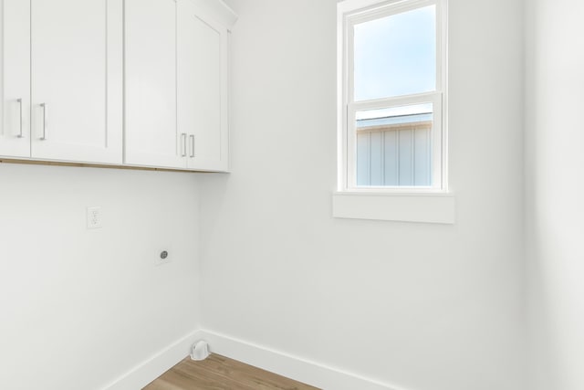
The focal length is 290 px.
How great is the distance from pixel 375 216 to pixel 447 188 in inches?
15.2

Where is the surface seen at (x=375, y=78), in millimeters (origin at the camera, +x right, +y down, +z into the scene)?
(495, -693, 1720)

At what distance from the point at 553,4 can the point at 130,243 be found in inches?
86.4

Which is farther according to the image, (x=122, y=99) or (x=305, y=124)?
(x=305, y=124)

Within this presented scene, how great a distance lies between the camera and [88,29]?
1200 mm

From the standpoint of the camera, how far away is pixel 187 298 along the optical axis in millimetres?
2141

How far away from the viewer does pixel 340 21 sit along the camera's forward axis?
1724mm

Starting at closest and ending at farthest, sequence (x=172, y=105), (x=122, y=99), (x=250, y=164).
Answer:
(x=122, y=99), (x=172, y=105), (x=250, y=164)

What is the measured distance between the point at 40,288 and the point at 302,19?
6.57ft

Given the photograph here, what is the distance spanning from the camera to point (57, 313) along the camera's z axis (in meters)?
1.40

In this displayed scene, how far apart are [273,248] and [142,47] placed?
1.33 m

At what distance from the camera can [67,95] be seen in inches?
44.7

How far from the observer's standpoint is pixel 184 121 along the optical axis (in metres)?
1.67

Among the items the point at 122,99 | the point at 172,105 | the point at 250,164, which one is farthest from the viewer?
the point at 250,164

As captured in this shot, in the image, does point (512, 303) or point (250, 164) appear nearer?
point (512, 303)

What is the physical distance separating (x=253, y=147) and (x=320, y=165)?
505 mm

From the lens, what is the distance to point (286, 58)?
1851 mm

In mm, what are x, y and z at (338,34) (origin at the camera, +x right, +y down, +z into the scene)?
(278, -950, 1715)

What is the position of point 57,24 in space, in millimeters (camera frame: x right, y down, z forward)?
(-889, -648, 1102)

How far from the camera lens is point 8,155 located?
3.21 feet

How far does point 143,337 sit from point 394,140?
196 cm

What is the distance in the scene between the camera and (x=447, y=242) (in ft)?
4.81

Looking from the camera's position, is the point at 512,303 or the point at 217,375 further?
the point at 217,375
